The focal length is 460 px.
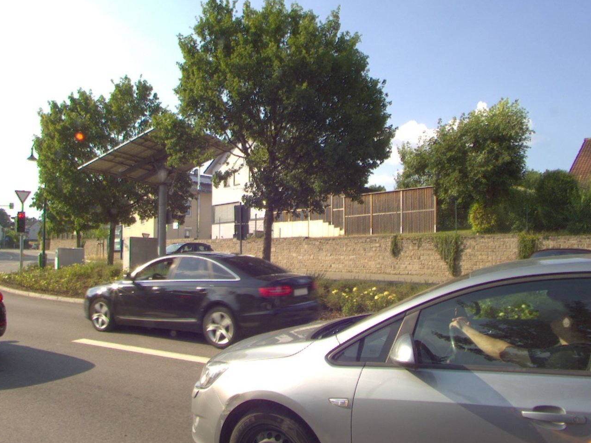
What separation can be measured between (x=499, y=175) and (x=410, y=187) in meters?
6.79

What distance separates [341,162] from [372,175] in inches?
63.5

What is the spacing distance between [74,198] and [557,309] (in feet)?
58.3

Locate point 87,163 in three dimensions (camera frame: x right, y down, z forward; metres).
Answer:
(-8.44, -2.27, 18.11)

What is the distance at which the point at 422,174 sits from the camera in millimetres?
24342

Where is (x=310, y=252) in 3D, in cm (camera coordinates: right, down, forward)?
(93, 193, 2889)

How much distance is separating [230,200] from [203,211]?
1651 centimetres

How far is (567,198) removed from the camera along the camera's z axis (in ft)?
67.4

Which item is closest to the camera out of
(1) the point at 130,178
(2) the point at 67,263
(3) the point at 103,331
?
(3) the point at 103,331

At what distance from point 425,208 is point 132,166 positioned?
1658cm

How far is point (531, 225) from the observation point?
2134cm

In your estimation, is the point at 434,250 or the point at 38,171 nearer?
the point at 38,171

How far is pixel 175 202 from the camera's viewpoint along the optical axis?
1963cm

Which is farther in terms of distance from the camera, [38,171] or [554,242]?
[554,242]

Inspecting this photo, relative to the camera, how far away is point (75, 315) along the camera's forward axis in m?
10.3

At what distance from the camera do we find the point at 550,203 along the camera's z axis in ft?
68.2

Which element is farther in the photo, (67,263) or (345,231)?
(345,231)

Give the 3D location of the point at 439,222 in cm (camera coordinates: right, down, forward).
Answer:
(889, 9, 2909)

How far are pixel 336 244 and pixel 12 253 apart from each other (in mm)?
53060

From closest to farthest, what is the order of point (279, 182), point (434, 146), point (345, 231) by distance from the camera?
point (279, 182)
point (434, 146)
point (345, 231)

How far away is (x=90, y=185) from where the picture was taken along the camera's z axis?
1730cm

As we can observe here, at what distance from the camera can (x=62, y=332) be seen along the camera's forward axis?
7.98 metres

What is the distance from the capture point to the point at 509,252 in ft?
67.9
